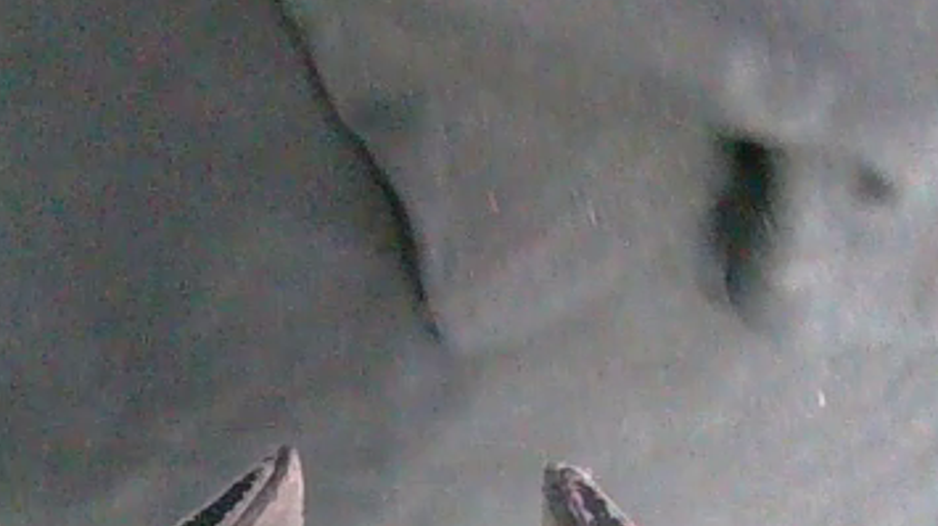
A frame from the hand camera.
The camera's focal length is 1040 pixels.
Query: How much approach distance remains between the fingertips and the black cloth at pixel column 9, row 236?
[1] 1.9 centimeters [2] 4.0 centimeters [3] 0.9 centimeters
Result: 3
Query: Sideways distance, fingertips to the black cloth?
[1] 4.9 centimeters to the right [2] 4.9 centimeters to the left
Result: 2
